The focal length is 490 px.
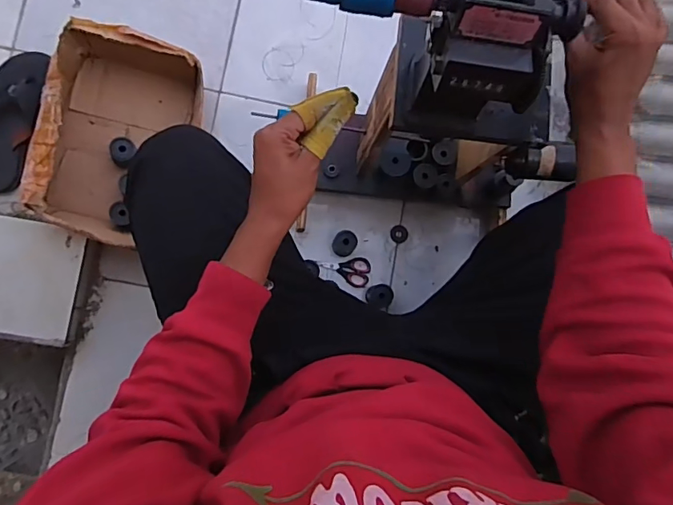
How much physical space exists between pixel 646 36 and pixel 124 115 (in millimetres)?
834

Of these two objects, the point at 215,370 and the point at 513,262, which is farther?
the point at 513,262

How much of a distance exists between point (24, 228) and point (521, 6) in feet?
2.618

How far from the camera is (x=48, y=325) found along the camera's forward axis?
0.829m

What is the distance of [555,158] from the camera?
0.701m

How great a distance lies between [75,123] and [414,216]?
2.180 ft

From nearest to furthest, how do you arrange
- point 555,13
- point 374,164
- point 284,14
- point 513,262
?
point 555,13 < point 513,262 < point 374,164 < point 284,14

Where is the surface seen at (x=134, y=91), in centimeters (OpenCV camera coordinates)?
(-39.1, -30.9, 93.3)

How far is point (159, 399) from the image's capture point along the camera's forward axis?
1.439 ft

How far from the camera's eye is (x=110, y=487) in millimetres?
323

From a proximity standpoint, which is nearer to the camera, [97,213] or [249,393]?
[249,393]

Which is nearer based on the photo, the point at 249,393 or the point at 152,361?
the point at 152,361

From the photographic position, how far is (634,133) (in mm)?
867

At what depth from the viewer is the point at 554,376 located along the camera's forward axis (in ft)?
1.544

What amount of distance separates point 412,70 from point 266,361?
0.387 meters

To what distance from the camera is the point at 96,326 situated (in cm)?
90.2

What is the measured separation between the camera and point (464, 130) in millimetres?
598

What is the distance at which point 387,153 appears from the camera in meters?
0.861

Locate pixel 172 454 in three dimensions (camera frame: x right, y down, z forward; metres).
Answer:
(-0.135, 0.167, 0.397)

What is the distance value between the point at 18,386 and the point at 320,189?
0.755 metres

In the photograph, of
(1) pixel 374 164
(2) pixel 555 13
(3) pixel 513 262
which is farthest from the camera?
(1) pixel 374 164

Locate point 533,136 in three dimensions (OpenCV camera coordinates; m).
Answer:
(0.242, -0.142, 0.604)

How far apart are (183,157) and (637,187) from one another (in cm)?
53.3
